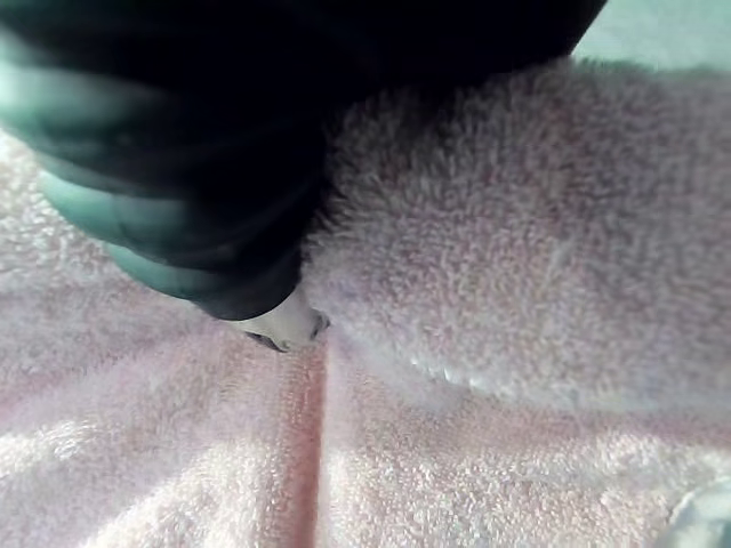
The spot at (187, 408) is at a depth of 0.10 metres.
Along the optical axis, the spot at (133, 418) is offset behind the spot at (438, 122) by 0.02 metres.
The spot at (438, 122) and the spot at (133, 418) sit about 0.12 metres from each other.
